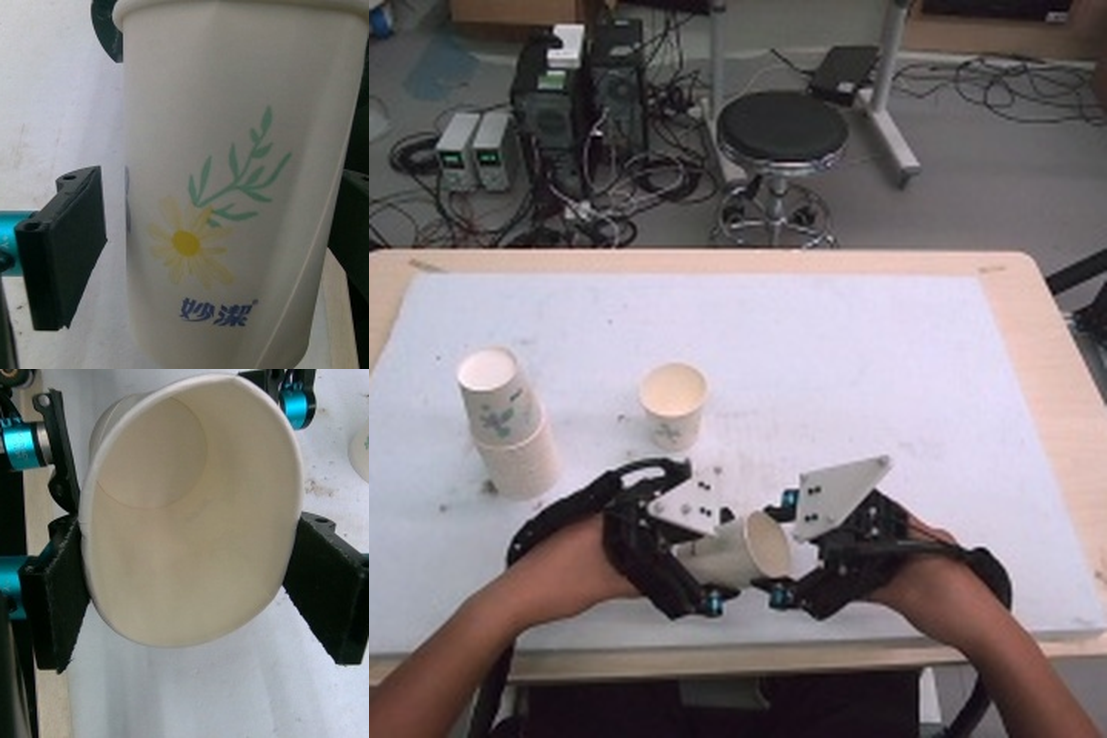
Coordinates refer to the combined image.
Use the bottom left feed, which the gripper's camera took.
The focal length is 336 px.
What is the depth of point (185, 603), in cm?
11.4
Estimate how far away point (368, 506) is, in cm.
22.9
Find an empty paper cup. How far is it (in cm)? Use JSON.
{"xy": [193, 514], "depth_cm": 15.1}
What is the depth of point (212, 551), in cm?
13.1
